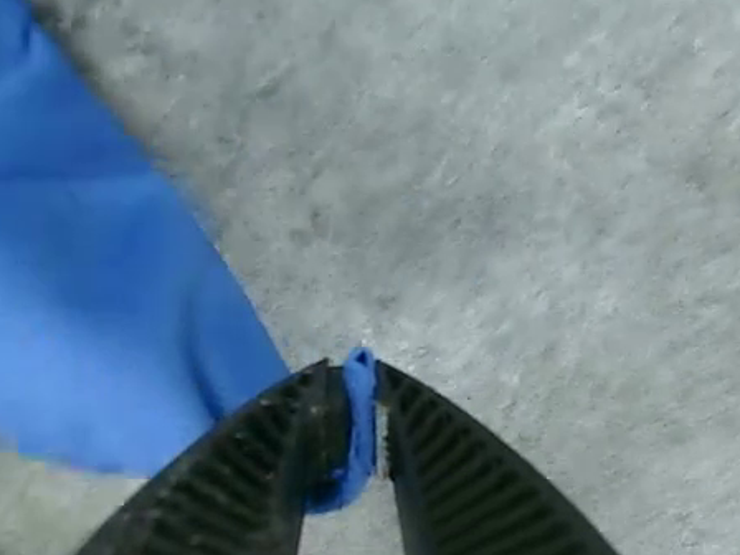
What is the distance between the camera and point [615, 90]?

22.3 cm.

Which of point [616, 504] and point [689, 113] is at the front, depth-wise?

Point [689, 113].

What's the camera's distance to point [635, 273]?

24.2 cm.

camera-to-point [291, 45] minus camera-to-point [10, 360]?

6.1 cm.

